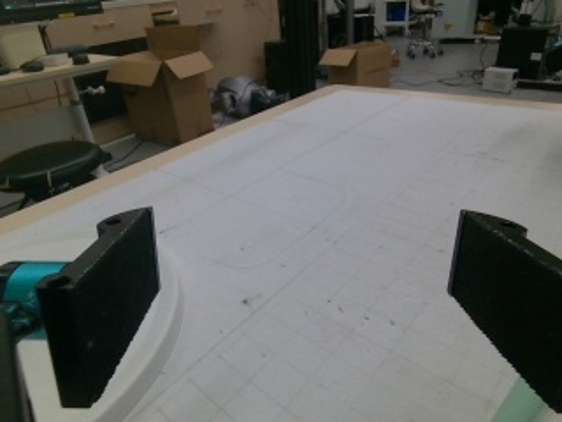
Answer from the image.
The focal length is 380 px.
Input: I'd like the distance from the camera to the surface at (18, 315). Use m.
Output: 0.070
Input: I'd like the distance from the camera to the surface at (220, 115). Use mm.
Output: 2749
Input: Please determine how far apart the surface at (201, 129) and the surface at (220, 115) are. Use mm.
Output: 337
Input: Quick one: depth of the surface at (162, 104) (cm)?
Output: 231.9
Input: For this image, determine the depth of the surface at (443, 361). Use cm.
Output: 19.6
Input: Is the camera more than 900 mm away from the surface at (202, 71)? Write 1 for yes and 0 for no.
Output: 1
